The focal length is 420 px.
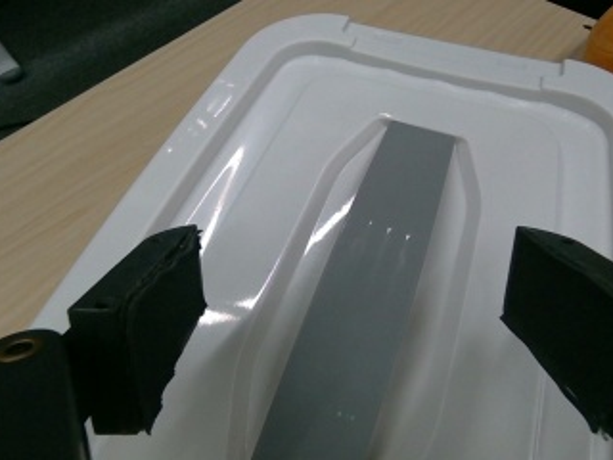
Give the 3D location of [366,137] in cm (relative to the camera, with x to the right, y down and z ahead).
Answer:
(2.3, -3.6, 16.0)

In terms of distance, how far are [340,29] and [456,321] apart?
134mm

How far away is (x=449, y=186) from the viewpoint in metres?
0.147

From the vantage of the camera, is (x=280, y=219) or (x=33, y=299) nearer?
(x=280, y=219)

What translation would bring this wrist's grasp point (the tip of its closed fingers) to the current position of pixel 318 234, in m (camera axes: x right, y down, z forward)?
(-0.008, -0.006, 0.029)

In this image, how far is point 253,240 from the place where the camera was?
0.459 feet

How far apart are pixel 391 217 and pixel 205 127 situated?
7.7 centimetres

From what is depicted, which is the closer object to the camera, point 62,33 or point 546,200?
point 546,200

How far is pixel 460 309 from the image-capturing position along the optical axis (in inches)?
4.97

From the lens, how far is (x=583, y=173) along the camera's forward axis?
0.147 metres

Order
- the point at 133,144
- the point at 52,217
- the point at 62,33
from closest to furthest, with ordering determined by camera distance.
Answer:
1. the point at 52,217
2. the point at 133,144
3. the point at 62,33

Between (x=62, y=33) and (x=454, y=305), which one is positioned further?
(x=62, y=33)

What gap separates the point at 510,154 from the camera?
15.2cm

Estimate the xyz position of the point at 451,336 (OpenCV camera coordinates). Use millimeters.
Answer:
(43, 32, 123)

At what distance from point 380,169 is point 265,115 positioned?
2.08 inches

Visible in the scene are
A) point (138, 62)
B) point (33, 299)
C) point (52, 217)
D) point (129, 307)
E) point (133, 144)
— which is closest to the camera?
point (129, 307)

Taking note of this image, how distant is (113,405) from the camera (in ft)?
0.223

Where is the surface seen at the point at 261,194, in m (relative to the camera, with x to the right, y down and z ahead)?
(-0.016, -0.013, 0.150)

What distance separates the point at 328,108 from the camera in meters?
0.167

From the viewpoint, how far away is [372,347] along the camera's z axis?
0.117m

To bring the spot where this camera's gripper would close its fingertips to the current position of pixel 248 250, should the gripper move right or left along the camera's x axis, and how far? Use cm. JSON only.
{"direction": "left", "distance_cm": 3.2}

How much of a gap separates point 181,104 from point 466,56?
0.258 metres

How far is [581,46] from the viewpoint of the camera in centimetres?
37.7

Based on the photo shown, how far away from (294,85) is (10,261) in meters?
0.240

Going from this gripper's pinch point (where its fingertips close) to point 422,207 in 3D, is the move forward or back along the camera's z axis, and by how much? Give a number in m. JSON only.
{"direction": "forward", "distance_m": 0.025}

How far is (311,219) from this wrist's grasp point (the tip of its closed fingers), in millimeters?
36

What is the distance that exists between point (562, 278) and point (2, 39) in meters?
1.954
